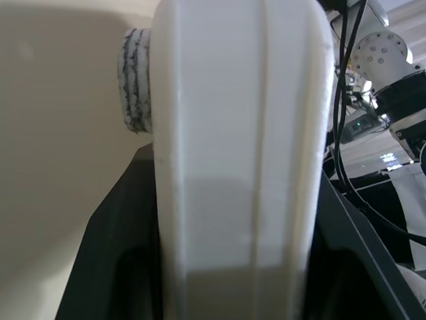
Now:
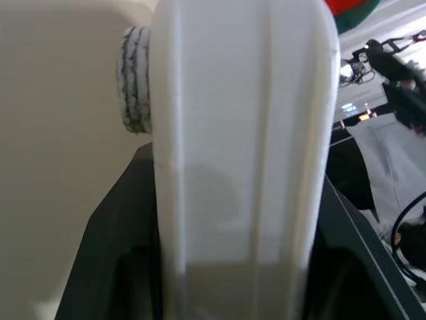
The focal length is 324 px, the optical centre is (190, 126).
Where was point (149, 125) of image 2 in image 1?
on the gripper
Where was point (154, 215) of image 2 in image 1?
on the gripper
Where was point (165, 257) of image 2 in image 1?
on the gripper
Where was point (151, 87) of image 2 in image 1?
on the gripper
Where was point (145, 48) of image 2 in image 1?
on the gripper
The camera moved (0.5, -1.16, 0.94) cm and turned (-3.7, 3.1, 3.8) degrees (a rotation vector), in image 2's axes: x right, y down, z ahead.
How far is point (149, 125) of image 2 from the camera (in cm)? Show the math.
Match in image 1: it moves with the camera, so can't triangulate
Depth by eye: about 6.5 cm
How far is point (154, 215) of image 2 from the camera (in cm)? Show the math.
Match in image 1: it moves with the camera, so can't triangulate
Depth by eye: about 6.3 cm
